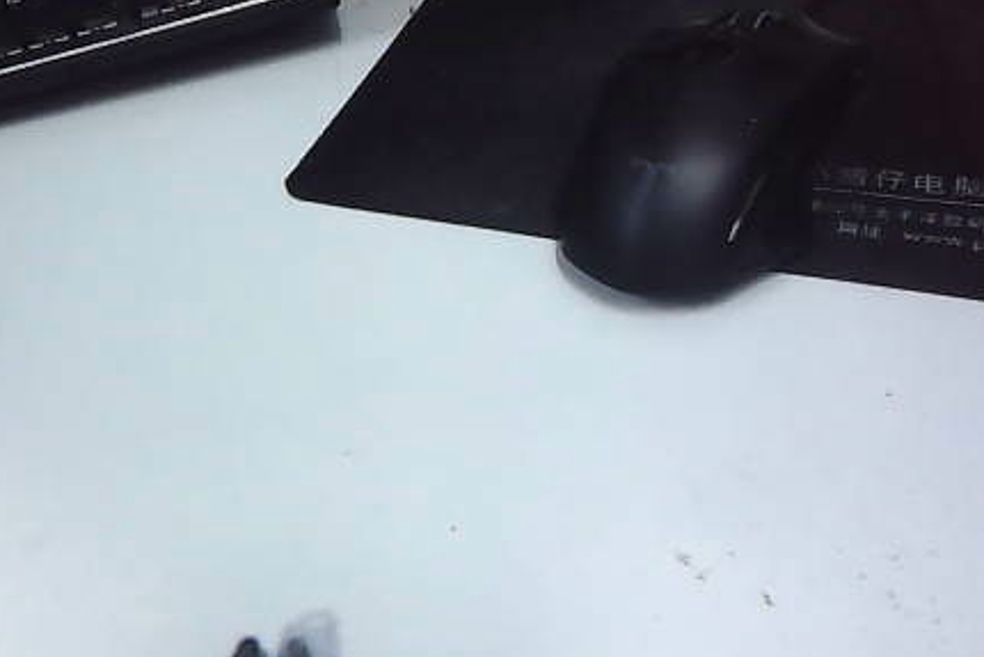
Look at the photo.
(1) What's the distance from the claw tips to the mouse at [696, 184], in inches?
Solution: 7.8 inches.
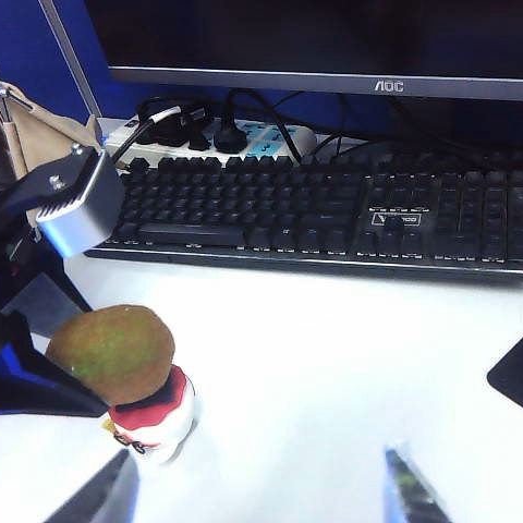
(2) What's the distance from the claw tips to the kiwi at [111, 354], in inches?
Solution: 7.9 inches.
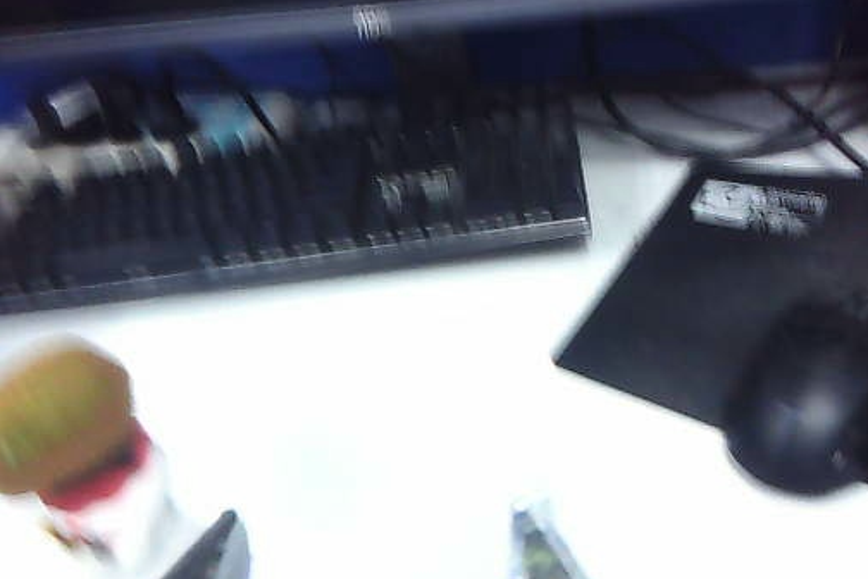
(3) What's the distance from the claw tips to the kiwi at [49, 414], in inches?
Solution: 11.2 inches.
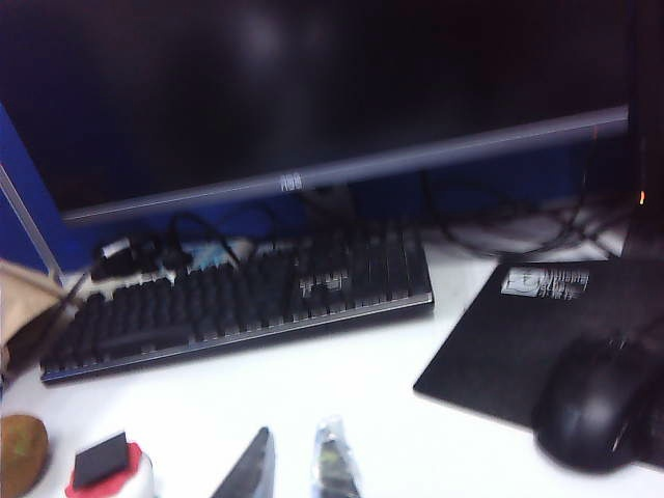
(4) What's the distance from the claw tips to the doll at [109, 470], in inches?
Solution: 11.0 inches.
